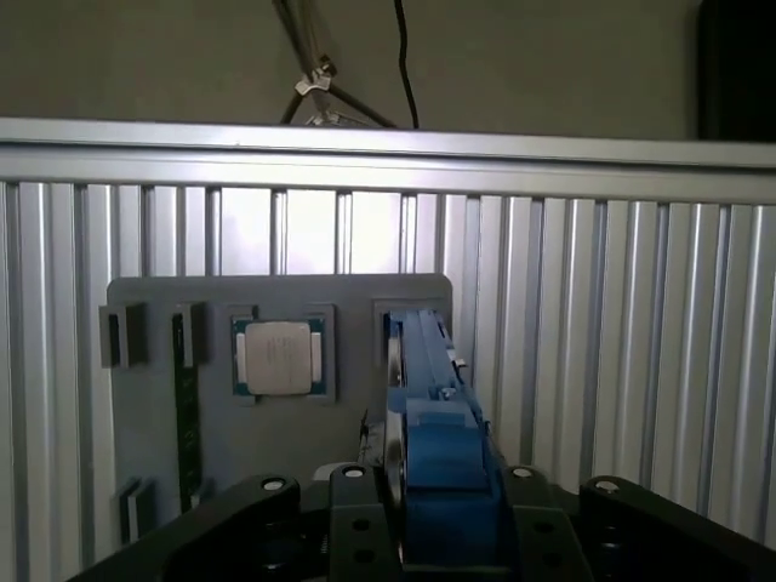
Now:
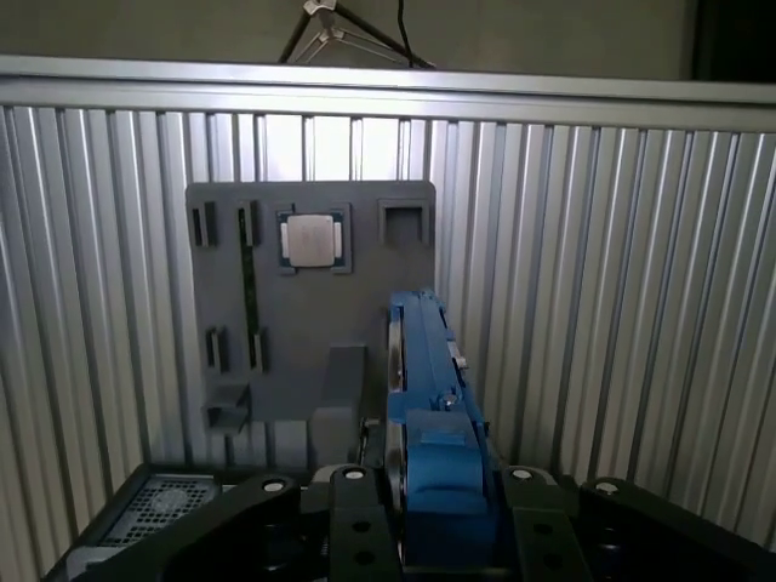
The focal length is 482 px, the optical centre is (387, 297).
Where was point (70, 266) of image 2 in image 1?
out of view
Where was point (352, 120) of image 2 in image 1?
[338, 195]
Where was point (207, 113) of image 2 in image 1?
[144, 186]
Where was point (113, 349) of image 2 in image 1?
out of view
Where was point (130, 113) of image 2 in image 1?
[39, 185]
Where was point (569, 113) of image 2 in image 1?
[624, 185]
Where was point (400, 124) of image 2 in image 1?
[403, 200]
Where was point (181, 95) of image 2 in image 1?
[108, 163]
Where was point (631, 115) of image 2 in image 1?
[705, 188]
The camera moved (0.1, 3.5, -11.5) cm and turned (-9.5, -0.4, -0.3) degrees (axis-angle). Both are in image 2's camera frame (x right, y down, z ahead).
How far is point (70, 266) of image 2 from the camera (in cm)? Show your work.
In image 1: out of view, so can't triangulate
Estimated depth ~ 40.9 cm
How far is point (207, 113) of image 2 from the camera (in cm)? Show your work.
In image 1: (144, 186)
Lens distortion: small
With the camera's turn undone = (144, 186) rotated by (9.5, 0.4, 0.3) degrees = (136, 97)
Parallax in x = 136 - 207 = -71 px
Pixels from centre = 136 - 387 = -251 px
Depth = (focal length * move right - pixels from centre * move ahead) / parallax = (482 * 0.1 - (-251) * (-11.5)) / (-71) = (48.2 - 2886.5) / (-71) = -2838.3 / (-71) = 40.0 cm
